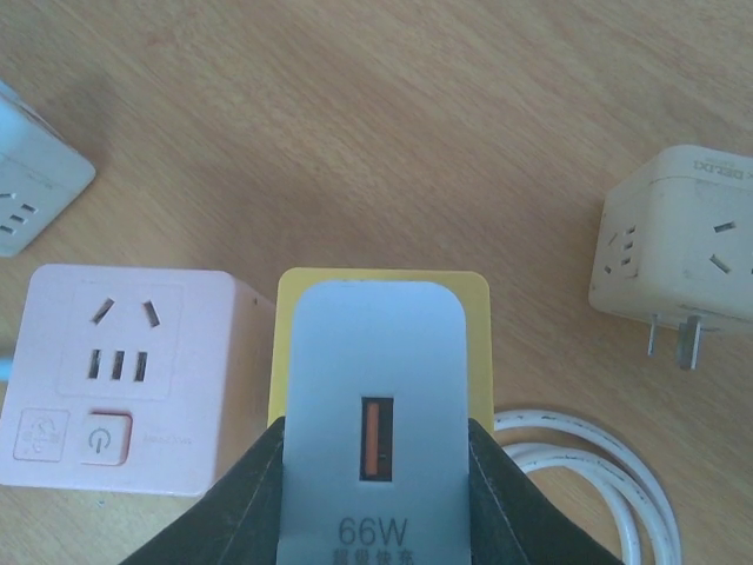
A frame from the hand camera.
Say right or left: where are the gripper jaws relative to the yellow cube socket at pixel (477, 294) in the photo? Answer in JSON. Answer: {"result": "left"}
To put the yellow cube socket at pixel (477, 294) where the beige cube adapter at pixel (682, 253) is, should it go right or left in the photo? Answer in JSON. Answer: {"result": "right"}
Is the gripper's fingertip position short of the yellow cube socket at pixel (477, 294) after moving 7.1 cm forward? Answer in JSON. Answer: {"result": false}
